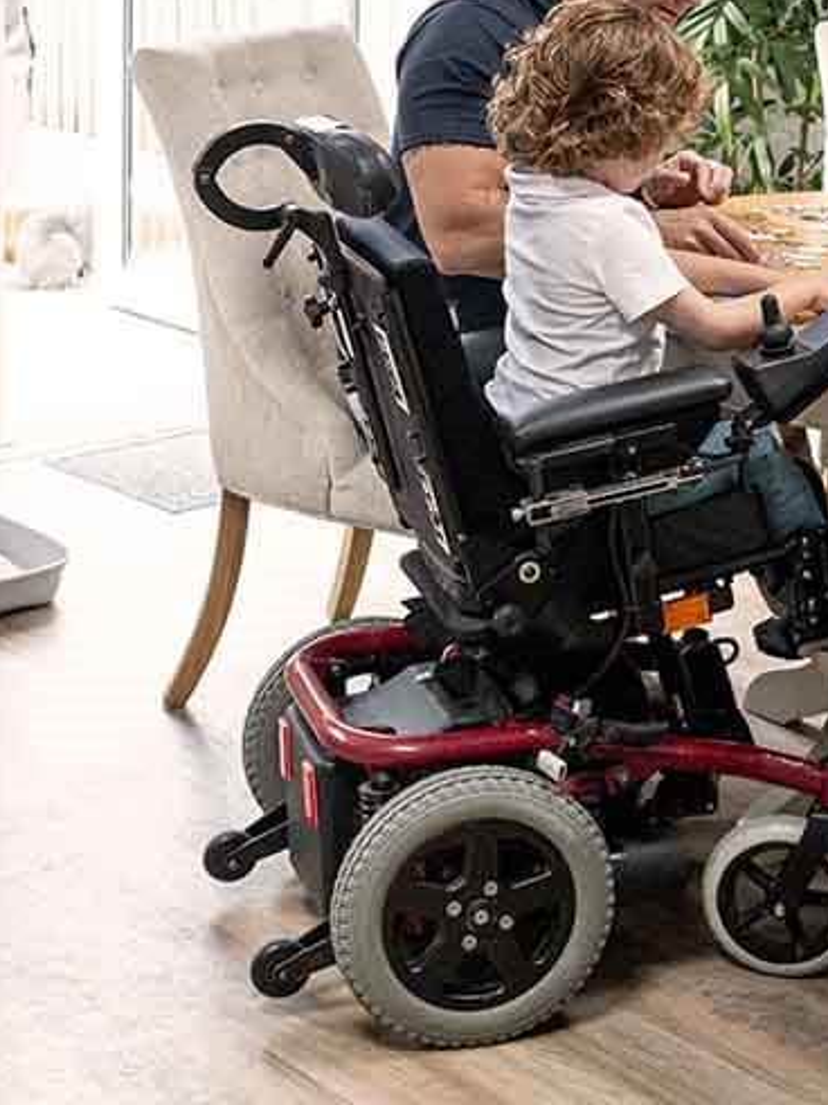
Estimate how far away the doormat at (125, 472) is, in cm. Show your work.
Edge pixels: (48, 465), (205, 435)
True size ≈ 30.1 cm
Size in the image = √((205 - 48)² + (465 - 435)²) = 160 px
Focal length ≈ 2650 px
Distance from the camera = focal length × true size / size in the image = 2650 × 30.1 / 160 = 498.5 cm
